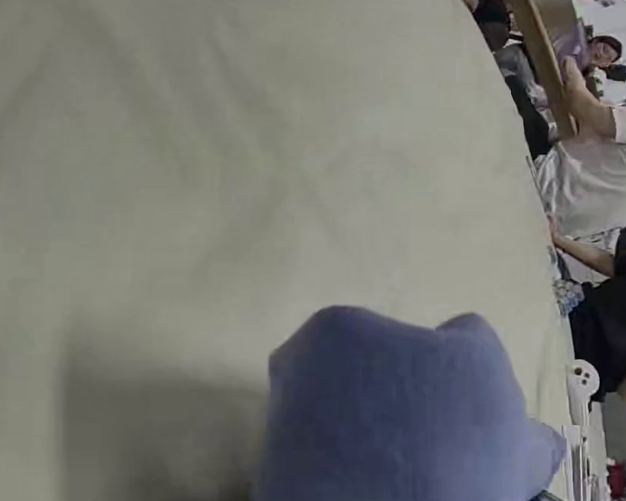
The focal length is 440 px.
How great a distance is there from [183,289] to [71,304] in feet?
0.093

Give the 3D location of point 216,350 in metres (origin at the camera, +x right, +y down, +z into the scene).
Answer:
(-0.024, 0.023, 0.102)

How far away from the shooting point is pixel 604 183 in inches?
48.47

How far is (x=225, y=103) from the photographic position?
131 millimetres

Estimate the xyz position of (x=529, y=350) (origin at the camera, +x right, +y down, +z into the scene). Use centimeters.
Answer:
(22.0, 9.6, 39.8)

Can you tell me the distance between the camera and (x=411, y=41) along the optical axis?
33.3cm

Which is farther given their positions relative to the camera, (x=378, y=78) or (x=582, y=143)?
(x=582, y=143)

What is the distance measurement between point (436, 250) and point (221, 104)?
0.155 meters

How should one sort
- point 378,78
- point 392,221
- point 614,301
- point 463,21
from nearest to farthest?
1. point 392,221
2. point 378,78
3. point 463,21
4. point 614,301

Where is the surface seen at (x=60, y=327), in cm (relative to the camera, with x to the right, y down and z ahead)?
(-4.8, 1.2, 7.4)

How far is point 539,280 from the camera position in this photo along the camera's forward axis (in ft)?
1.903

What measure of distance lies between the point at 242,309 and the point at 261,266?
1.6 cm

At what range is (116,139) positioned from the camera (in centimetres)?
9.7

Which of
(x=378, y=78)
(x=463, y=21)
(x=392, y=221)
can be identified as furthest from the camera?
(x=463, y=21)

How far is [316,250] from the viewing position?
0.483 feet

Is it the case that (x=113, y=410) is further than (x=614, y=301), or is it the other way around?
(x=614, y=301)

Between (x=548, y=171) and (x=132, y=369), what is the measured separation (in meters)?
1.505

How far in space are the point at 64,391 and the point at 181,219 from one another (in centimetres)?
4.9

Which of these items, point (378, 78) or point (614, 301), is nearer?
point (378, 78)

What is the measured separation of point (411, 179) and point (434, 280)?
0.191 feet

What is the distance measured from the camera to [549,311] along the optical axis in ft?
1.994

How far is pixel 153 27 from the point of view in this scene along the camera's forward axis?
0.114 m

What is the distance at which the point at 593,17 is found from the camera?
509.1 centimetres
